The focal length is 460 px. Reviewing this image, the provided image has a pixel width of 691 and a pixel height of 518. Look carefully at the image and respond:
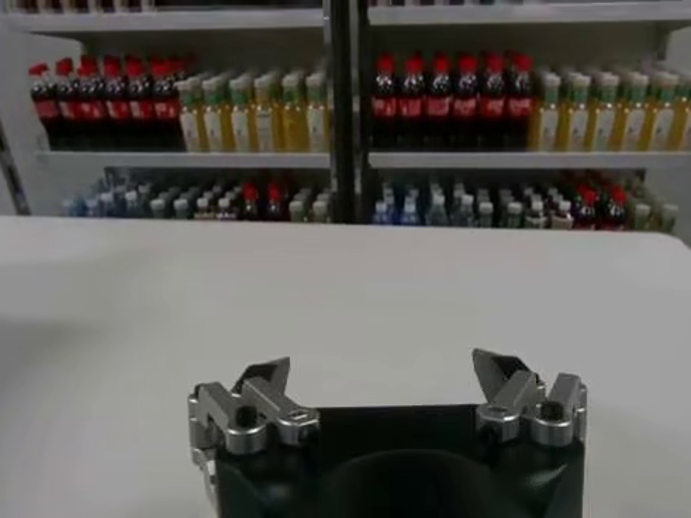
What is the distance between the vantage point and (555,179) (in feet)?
4.665

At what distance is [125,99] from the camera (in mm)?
1320

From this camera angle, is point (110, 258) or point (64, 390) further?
point (110, 258)

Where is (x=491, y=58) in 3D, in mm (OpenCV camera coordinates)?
(381, -520, 1174)

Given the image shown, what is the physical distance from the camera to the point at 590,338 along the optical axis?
1.220 feet

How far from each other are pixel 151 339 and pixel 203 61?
4.476 feet

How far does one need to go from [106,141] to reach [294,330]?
49.10 inches

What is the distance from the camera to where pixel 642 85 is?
1.110 meters

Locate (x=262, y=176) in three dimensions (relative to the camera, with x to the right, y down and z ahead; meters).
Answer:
(-0.269, -0.269, 1.531)

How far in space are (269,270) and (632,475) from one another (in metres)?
0.368

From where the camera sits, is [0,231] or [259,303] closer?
[259,303]

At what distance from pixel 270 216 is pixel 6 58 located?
142.5 cm

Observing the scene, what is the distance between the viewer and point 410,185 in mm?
1484

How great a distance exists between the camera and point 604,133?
1.170 meters

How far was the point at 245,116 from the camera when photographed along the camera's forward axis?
1297 mm

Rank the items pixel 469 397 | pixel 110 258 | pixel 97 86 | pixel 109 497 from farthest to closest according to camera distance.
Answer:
pixel 97 86, pixel 110 258, pixel 469 397, pixel 109 497

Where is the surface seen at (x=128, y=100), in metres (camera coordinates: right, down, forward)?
(-0.604, -0.442, 1.321)

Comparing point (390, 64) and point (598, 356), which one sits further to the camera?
point (390, 64)

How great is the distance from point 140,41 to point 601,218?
152.4cm

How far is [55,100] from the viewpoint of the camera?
1.346 metres

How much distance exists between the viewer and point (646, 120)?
114.0 centimetres

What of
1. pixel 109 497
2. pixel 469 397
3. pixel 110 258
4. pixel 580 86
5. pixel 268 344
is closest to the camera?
pixel 109 497

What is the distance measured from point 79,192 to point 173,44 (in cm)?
56.2
